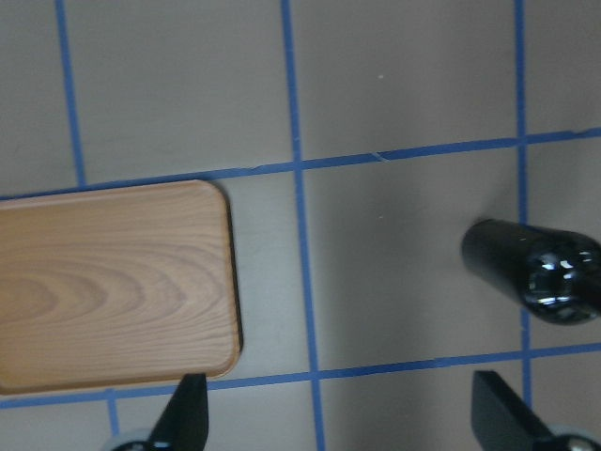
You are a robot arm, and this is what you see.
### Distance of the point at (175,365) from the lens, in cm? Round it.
roughly 51 cm

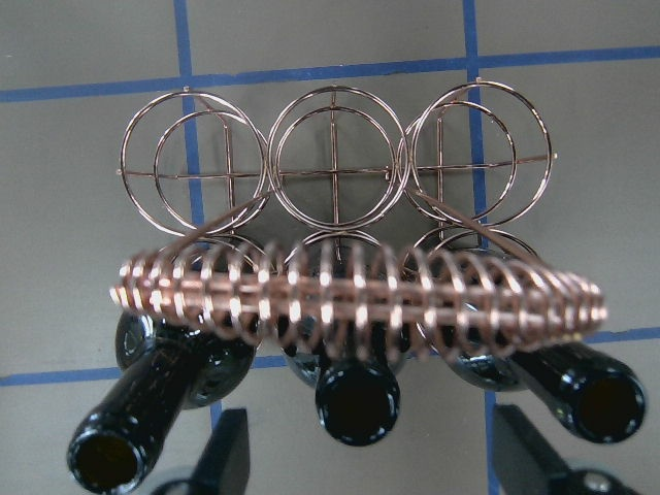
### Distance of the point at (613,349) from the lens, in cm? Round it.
roughly 42 cm

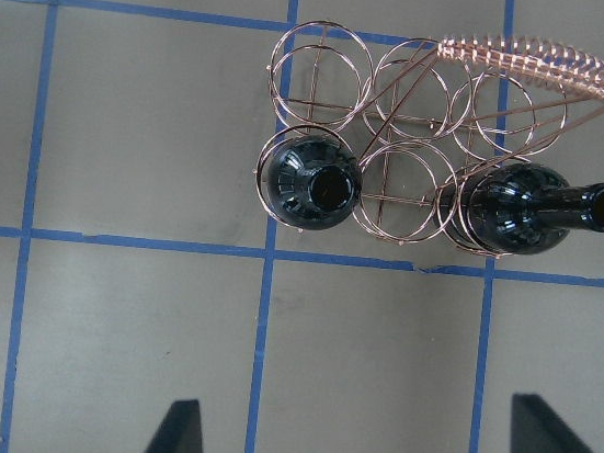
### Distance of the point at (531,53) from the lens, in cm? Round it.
roughly 22 cm

